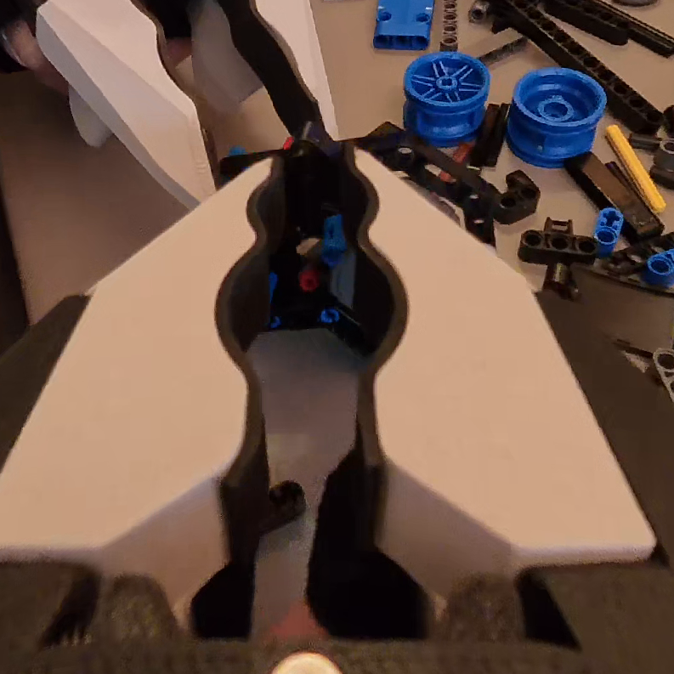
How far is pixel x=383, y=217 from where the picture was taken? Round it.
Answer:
About 11 cm
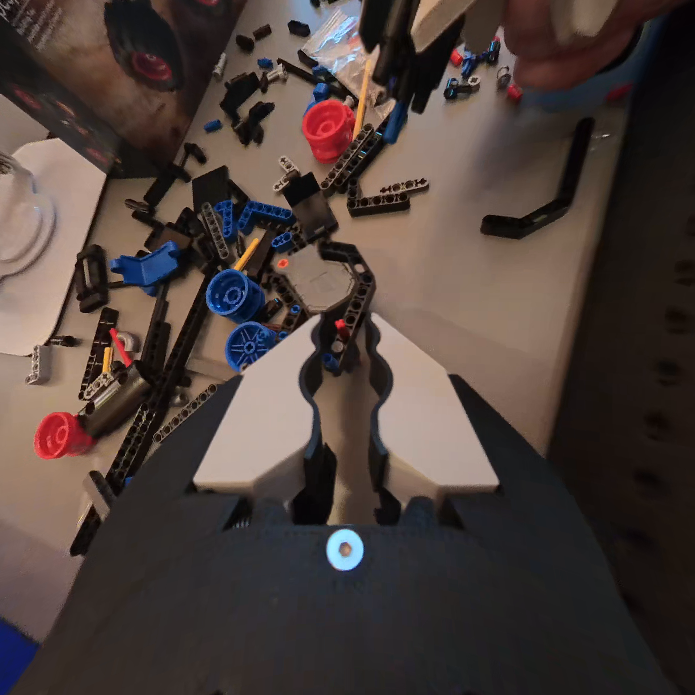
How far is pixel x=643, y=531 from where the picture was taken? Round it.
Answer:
About 11 cm
